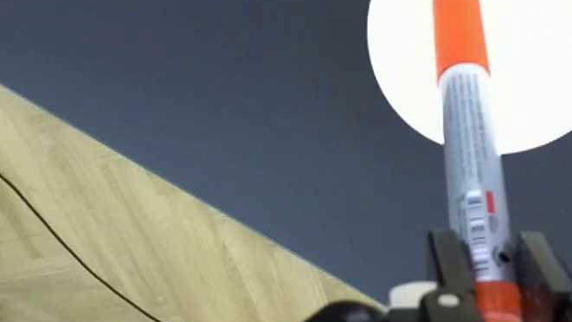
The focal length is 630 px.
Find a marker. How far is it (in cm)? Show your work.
Position in the image: (472, 160)
Edges: (445, 165), (499, 157)
Span in pixels = sqrt((499 - 445)**2 + (165 - 157)**2) = 55 px
Actual span ~ 1.6 cm
Depth = focal length * actual span / span in pixels = 630 * 1.6 / 55 = 18.3 cm
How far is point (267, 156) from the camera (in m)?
0.376
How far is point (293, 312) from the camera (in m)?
1.431
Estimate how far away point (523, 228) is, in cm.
38.0
